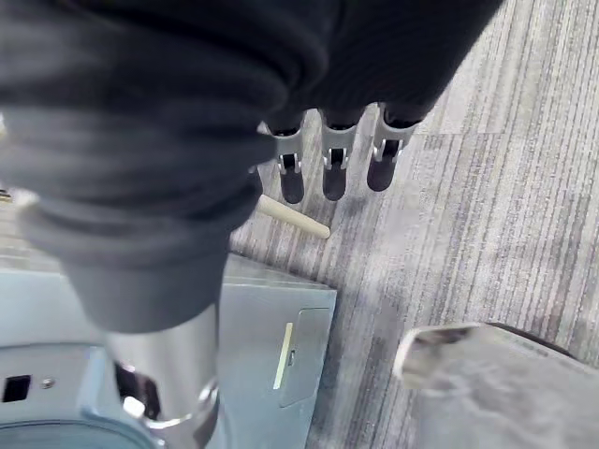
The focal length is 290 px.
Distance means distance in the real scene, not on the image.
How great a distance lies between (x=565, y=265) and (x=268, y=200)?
16.48 inches

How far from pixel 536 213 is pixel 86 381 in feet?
1.804

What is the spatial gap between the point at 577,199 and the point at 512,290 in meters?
0.139

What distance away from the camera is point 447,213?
465 mm

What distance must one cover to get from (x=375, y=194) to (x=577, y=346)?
0.342 meters

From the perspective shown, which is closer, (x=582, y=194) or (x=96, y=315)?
(x=96, y=315)

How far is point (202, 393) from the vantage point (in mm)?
87

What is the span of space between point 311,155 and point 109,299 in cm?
63.9

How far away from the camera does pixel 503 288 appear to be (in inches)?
15.99

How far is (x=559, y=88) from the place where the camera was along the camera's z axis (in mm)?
407

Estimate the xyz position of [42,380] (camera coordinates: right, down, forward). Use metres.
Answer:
(-0.190, 0.111, 0.231)

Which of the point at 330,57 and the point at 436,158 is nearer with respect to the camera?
the point at 330,57

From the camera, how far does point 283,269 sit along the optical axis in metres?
0.647

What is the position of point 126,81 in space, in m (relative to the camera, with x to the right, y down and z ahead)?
(-0.024, -0.023, 0.044)

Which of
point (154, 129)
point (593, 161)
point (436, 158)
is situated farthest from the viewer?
point (436, 158)

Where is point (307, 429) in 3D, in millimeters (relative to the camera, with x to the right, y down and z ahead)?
(39, 334, 519)

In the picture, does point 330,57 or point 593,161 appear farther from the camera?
point 593,161

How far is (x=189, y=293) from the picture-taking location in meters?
0.069

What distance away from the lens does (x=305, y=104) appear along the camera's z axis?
8.2cm

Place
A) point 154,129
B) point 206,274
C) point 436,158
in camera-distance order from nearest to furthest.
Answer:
point 154,129
point 206,274
point 436,158

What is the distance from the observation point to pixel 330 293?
513mm

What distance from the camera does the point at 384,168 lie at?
0.525 ft

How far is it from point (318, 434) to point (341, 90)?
0.596 meters
